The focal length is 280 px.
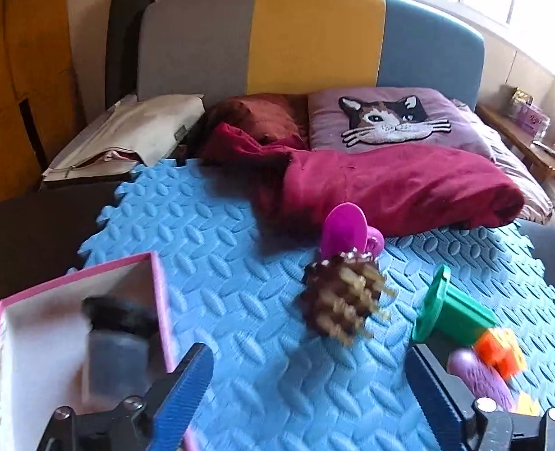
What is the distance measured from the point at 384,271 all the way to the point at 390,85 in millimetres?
722

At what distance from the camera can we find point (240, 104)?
1.563 ft

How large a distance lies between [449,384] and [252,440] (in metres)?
0.127

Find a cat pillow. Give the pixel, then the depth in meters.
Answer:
[391, 121], 0.570 meters

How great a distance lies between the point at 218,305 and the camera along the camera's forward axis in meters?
0.203

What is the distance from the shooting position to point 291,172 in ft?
0.859

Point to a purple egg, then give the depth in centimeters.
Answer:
(486, 378), 12.8 centimeters

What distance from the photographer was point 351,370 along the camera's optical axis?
0.167 metres

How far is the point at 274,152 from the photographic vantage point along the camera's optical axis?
295mm

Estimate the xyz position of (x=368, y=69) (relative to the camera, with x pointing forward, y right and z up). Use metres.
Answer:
(0.699, 0.249, 0.475)

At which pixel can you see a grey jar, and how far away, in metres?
(116,356), 0.126 metres

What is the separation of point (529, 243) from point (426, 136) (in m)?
0.309

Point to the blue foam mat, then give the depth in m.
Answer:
(265,270), 0.228 m

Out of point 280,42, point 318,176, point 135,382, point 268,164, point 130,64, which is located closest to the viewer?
point 135,382

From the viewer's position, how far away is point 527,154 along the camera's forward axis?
25.06 inches

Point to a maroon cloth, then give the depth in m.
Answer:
[391,184], 0.268 m

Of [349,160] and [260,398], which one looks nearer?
[260,398]

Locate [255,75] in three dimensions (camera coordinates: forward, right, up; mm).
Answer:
(742, -75, 448)

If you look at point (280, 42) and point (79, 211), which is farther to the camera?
point (280, 42)

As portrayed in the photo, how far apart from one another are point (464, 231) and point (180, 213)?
0.327 metres

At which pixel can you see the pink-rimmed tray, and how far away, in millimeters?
[162,297], 171 millimeters

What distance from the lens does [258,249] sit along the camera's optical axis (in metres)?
0.245

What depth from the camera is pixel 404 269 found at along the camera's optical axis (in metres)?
0.233
